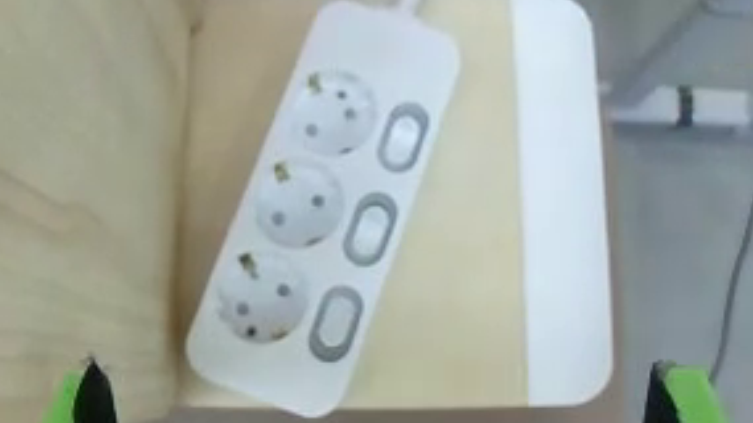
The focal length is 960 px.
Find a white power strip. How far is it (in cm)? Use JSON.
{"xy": [315, 236], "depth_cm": 39.4}
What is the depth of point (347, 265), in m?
0.392
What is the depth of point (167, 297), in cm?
40.6
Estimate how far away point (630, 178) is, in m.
1.420
